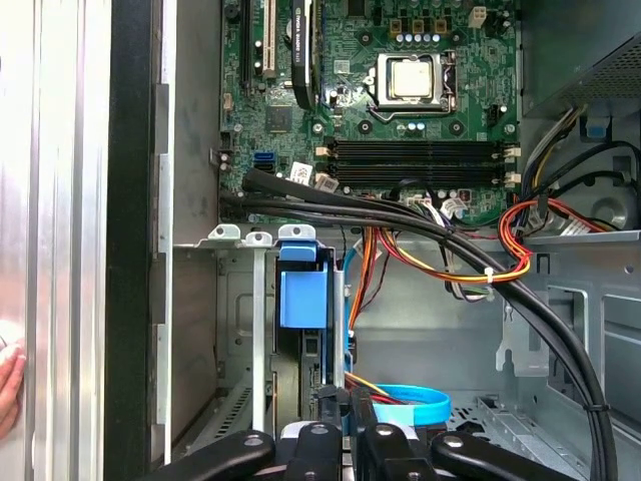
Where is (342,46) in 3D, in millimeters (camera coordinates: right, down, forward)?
(18, -167, 330)

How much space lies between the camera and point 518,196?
1.033 ft

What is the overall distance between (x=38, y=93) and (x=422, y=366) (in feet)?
1.36

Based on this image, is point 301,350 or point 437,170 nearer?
point 301,350

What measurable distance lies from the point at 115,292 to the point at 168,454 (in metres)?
0.08

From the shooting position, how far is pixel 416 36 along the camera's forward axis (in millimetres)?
323

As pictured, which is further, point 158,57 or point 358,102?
point 358,102

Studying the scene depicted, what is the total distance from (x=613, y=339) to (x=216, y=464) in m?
0.29

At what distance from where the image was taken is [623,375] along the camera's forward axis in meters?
0.25

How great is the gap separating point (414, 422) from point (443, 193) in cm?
19.4

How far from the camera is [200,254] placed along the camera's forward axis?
29.4 centimetres

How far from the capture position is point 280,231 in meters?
0.18

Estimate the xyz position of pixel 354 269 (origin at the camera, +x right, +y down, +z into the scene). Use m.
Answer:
(0.028, 0.020, 0.338)

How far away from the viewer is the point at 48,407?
1.133 feet

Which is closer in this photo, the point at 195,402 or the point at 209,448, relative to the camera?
the point at 209,448

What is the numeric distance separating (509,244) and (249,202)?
0.607 feet

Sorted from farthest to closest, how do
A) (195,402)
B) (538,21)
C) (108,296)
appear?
(538,21)
(195,402)
(108,296)

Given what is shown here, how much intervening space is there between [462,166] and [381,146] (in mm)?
67

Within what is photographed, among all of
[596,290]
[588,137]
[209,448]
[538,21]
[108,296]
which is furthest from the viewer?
[588,137]

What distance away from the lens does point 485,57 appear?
327mm

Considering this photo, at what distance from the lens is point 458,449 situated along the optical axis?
0.312ft

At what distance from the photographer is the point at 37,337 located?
34.7 cm

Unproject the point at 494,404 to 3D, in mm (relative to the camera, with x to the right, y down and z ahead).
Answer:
(145, 132, 327)
